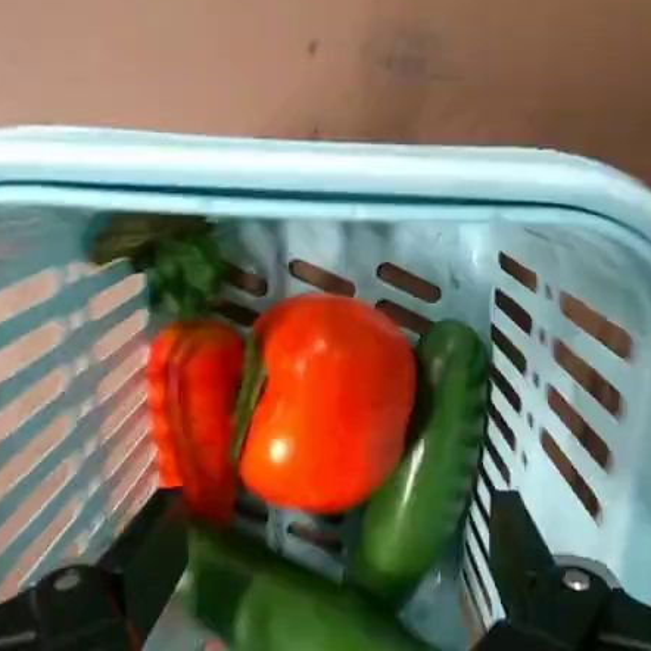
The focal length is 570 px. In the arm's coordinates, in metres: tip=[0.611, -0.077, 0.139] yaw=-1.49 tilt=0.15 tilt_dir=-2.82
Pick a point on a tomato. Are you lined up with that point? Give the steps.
Tomato: at (326, 401)
Spot straight below the gripper: (344, 417)
Gap right in the picture ≈ -0.006 m
Gap up in the picture ≈ 0.008 m
Picture right, in the arm's axes = (cos(yaw), sin(yaw)) = (cos(-1.49), sin(-1.49)) = (0.081, -0.997)
Picture up, in the arm's axes = (-sin(yaw), cos(yaw)) = (0.997, 0.081)
Move = gap right · picture right + gap up · picture up = -0.006 · (0.081, -0.997) + 0.008 · (0.997, 0.081) = (0.007, 0.007) m
Target = tip + move = (0.611, -0.077) + (0.007, 0.007) = (0.618, -0.070) m
Distance to move = √(0.007² + 0.007²) = 0.010 m
Lined up (within 0.02 m)? 0.010 < 0.02, so yes
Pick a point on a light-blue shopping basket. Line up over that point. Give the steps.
Light-blue shopping basket: at (340, 167)
Spot straight below the gripper: (344, 417)
Gap right in the picture ≈ 0.002 m
Gap up in the picture ≈ 0.090 m
Picture right, in the arm's axes = (cos(yaw), sin(yaw)) = (cos(-1.49), sin(-1.49)) = (0.081, -0.997)
Picture up, in the arm's axes = (-sin(yaw), cos(yaw)) = (0.997, 0.081)
Move = gap right · picture right + gap up · picture up = 0.002 · (0.081, -0.997) + 0.090 · (0.997, 0.081) = (0.090, 0.005) m
Target = tip + move = (0.611, -0.077) + (0.090, 0.005) = (0.701, -0.072) m
Distance to move = √(0.090² + 0.005²) = 0.090 m
Lined up before the move (within 0.02 m)? 0.090 ≥ 0.02, so no
